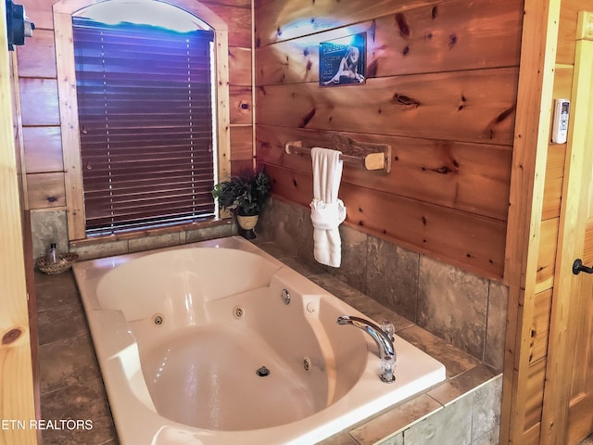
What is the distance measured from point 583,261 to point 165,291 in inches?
82.8

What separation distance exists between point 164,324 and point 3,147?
2.36 m

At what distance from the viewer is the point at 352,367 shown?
1993mm

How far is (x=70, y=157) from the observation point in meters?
2.70

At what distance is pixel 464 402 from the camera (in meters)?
1.67

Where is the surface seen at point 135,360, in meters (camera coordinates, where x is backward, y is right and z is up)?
(-1.83, -0.59, -0.51)

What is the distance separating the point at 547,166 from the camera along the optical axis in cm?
161

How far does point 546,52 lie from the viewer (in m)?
1.49

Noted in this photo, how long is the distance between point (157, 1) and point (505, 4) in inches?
77.6

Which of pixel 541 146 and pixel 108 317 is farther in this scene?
pixel 108 317

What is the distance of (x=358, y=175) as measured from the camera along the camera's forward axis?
234cm

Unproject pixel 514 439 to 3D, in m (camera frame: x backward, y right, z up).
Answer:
(-1.81, 0.79, -0.79)

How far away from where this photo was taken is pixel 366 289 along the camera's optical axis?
7.89 feet

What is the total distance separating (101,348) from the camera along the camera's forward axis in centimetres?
185

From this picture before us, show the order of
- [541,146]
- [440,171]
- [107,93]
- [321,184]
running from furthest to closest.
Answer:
[107,93]
[321,184]
[440,171]
[541,146]

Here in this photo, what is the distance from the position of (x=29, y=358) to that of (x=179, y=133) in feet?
8.30

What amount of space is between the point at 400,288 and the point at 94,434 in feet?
4.37

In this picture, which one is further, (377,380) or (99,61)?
(99,61)

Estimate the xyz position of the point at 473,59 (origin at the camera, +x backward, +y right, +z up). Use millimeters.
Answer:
(-1705, 606, 558)

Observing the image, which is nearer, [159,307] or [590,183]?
[590,183]

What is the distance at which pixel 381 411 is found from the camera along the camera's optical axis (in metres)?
1.58

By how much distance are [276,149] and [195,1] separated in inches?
38.5

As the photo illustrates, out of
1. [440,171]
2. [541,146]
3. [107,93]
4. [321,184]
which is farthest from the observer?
[107,93]
